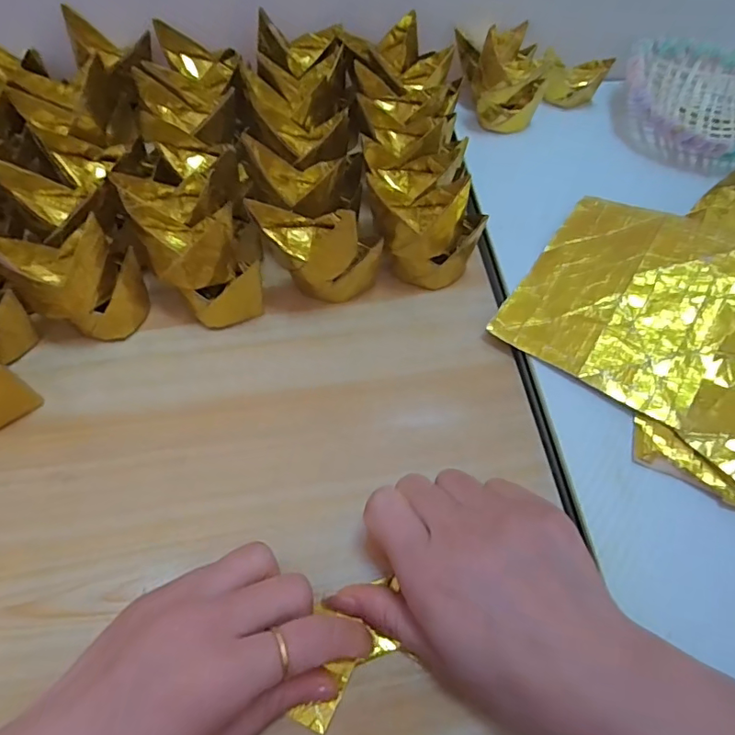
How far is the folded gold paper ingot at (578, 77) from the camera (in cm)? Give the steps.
Edge pixels: (544, 59), (615, 59)
Physical span ≈ 5.5 cm
Apparent span = 615 − 544 = 71 px
Focal length ≈ 520 px
Depth = focal length × physical span / apparent span = 520 × 5.5 / 71 = 40.3 cm
